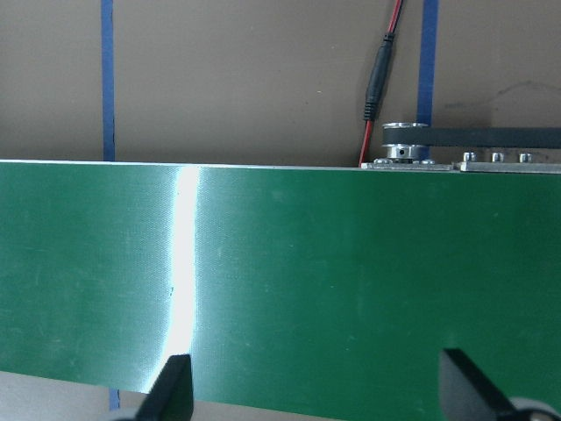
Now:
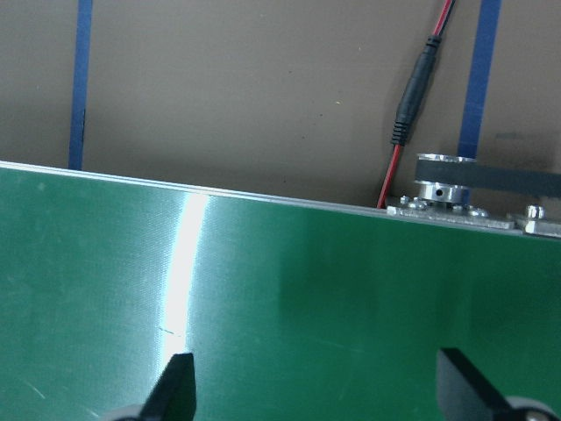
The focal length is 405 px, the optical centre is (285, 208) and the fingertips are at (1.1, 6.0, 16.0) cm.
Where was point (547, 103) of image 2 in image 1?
[481, 78]
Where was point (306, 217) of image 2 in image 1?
[287, 178]
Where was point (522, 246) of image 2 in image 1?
[460, 181]
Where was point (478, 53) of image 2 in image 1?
[424, 43]
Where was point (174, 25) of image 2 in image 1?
[182, 42]
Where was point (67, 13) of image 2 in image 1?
[92, 38]
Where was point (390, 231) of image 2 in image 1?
[363, 181]
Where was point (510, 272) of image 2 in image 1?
[453, 201]
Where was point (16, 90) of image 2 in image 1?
[54, 104]
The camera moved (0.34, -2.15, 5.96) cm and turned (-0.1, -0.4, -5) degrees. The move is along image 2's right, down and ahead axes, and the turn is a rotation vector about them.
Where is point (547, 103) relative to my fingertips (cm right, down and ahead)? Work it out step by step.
Match in image 1: (481, 78)
Lens distortion: small
With the camera's turn undone = (481, 78) rotated by (0.1, 0.4, 5) degrees = (495, 95)
Disparity in x = 495 − 547 = -52 px
Pixels from centre = 495 − 285 = 210 px
Depth = (focal length × move right − pixels from centre × move ahead) ÷ disparity = (405 × 0.34 − 210 × 5.96) ÷ (-52) = (137.7 − 1251.6) ÷ (-52) = -1113.9 ÷ (-52) = 21.4 cm
Right of the camera = (x − centre x) × depth ÷ focal length = (547 − 285) × 21.4 ÷ 405 = 13.8 cm
Down from the camera = (y − centre y) × depth ÷ focal length = (103 − 208) × 21.4 ÷ 405 = -5.5 cm
From the fingertips = (right, down, depth) − fingertips = (13.8, -5.5, 21.4) − (1.1, 6.0, 16.0) = (12.7, -11.5, 5.4) cm
Is that point where the fingertips would close? no
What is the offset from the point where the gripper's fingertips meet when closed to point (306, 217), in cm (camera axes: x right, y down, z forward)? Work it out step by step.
Match in image 1: (287, 178)
Lens distortion: small
With the camera's turn undone = (287, 178) rotated by (0.1, 0.4, 5) degrees = (292, 178)
Disparity in y = 178 − 217 = -39 px
Pixels from centre = 178 − 208 = -30 px
Depth = (focal length × move down − pixels from centre × move ahead) ÷ disparity = (405 × (-2.15) − (-30) × 5.96) ÷ (-39) = (-870.75 − (-178.8)) ÷ (-39) = -691.95 ÷ (-39) = 17.7 cm
Right of the camera = (x − centre x) × depth ÷ focal length = (306 − 285) × 17.7 ÷ 405 = 0.9 cm
Down from the camera = (y − centre y) × depth ÷ focal length = (217 − 208) × 17.7 ÷ 405 = 0.4 cm
From the fingertips = (right, down, depth) − fingertips = (0.9, 0.4, 17.7) − (1.1, 6.0, 16.0) = (-0.2, -5.6, 1.7) cm
Is that point where the fingertips would close? no
